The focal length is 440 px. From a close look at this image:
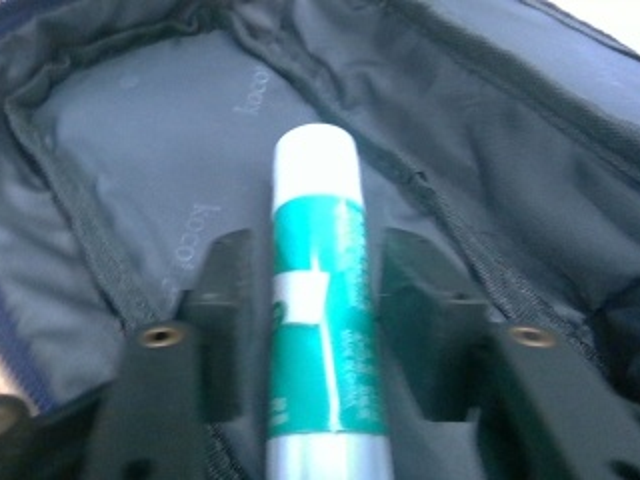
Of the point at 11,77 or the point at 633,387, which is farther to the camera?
the point at 11,77

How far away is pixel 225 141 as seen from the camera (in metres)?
0.15

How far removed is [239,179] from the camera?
142mm

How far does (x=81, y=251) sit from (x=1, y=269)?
0.080 ft

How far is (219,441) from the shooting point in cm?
8.4

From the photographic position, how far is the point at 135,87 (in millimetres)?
157

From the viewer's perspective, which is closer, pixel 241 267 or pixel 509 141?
pixel 241 267

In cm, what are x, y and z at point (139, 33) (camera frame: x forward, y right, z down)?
(16.4, -7.1, -8.1)

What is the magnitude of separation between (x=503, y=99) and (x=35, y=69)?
154 mm

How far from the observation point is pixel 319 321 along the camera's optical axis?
0.08 meters

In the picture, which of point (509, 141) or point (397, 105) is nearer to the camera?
point (509, 141)

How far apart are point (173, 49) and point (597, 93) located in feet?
0.48

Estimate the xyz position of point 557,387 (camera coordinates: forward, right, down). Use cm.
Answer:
(5.7, 3.0, 1.9)

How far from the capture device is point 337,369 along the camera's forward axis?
0.08 m

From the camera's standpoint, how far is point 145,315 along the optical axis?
0.11 metres

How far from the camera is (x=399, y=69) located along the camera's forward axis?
150 millimetres

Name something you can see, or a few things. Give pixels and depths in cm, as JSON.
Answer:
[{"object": "green-and-white glue stick", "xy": [319, 301], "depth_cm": 8.3}]

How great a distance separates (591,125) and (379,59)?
7.0 cm
